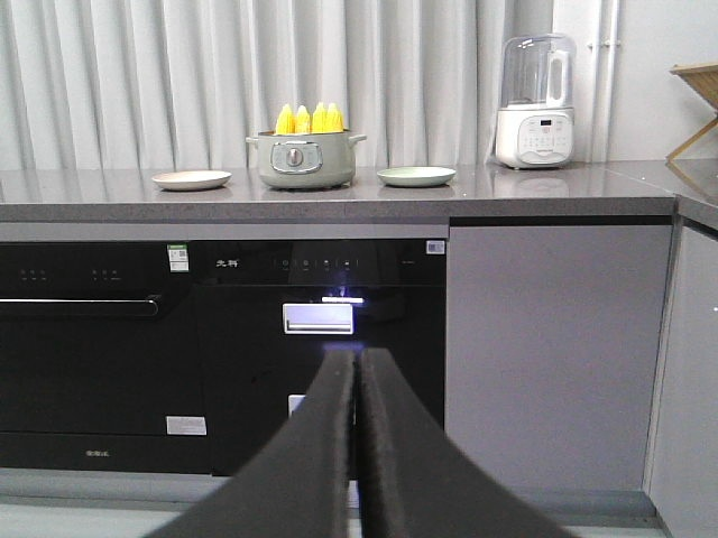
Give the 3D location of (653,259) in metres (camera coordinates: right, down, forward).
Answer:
(0.615, 0.017, 1.174)

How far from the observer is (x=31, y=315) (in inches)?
52.87

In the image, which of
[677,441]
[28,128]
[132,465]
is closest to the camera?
[677,441]

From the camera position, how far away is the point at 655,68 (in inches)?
64.92

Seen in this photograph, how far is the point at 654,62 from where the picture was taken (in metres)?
1.644

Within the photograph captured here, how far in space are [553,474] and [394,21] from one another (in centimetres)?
132.6

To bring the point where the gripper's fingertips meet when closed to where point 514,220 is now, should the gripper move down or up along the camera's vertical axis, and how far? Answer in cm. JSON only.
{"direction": "up", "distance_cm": 9.6}

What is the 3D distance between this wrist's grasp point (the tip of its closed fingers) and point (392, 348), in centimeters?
119.0

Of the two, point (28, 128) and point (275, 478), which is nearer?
point (275, 478)

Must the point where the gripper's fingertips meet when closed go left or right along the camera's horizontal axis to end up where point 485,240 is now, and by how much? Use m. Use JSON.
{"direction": "right", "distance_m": 0.271}

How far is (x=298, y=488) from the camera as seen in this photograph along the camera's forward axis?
68 millimetres

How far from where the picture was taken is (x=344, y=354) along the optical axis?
0.112m

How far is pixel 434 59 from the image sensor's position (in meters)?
1.710

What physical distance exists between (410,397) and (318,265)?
1.159m

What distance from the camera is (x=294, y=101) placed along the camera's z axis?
1.746m

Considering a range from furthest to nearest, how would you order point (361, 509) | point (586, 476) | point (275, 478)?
point (586, 476) > point (361, 509) > point (275, 478)

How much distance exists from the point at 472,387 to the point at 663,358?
1.351 ft

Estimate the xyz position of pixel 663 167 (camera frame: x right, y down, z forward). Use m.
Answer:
(0.834, -0.230, 1.541)

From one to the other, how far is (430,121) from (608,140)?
21.33 inches

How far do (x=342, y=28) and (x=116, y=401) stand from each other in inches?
47.94

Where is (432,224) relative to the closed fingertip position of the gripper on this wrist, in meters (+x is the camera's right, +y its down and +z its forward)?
(0.159, -0.087, 1.081)

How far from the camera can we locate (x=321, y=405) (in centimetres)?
9.1

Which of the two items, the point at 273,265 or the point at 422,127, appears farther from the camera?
the point at 422,127

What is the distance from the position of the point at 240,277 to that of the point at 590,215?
2.525ft

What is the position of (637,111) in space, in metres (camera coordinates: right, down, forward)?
(0.835, -0.419, 1.685)

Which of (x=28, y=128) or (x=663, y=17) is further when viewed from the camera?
(x=28, y=128)

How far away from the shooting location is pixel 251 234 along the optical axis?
49.01 inches
